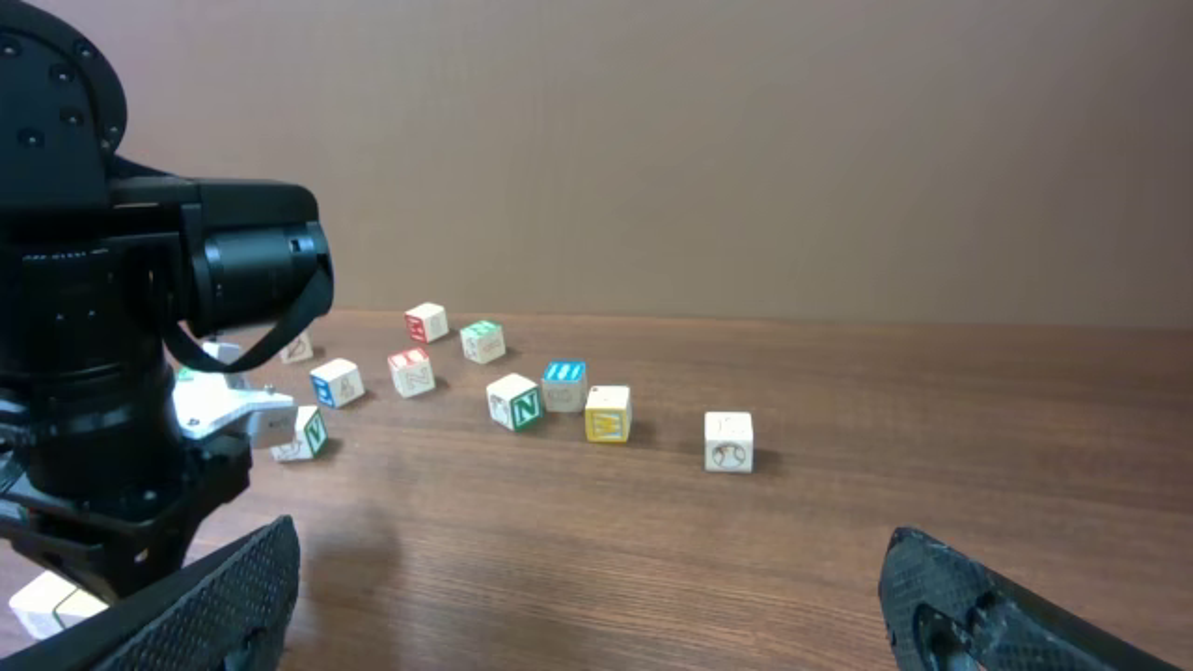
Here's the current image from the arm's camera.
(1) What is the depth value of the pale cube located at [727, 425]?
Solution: 0.398 m.
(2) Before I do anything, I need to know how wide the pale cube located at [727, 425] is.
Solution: 0.030 m.
